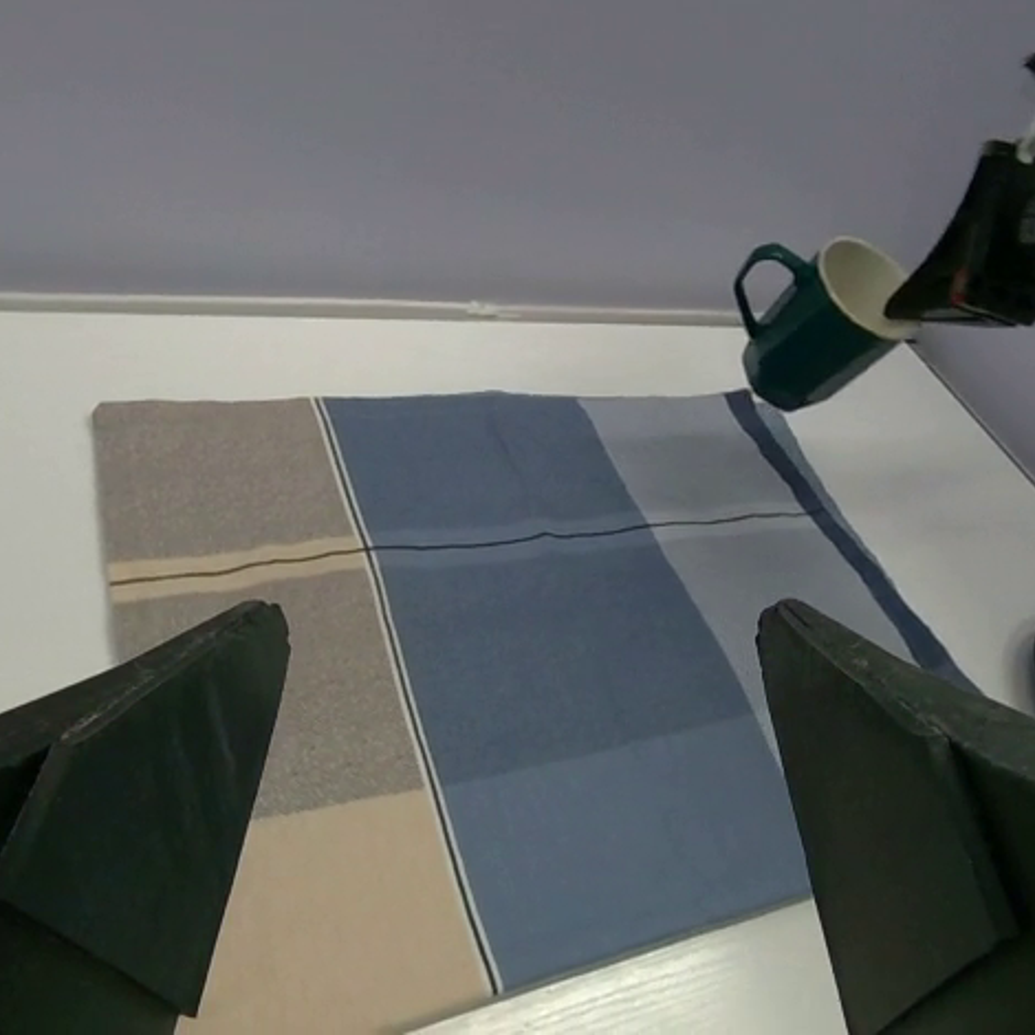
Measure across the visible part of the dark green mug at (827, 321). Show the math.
Actual size ~ 9.4 cm
Edges: (818, 254), (837, 391)
Size in the image = sqrt((837 - 818)**2 + (391 - 254)**2) = 138 px
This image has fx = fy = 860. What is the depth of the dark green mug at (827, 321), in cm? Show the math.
Depth = focal length * actual size / size in the image = 860 * 9.4 / 138 = 58.6 cm
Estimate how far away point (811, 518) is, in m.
0.69
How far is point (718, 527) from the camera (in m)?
0.65
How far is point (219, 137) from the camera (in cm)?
59.2
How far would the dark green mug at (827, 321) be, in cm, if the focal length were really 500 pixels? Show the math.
Depth = focal length * actual size / size in the image = 500 * 9.4 / 138 = 34.1 cm
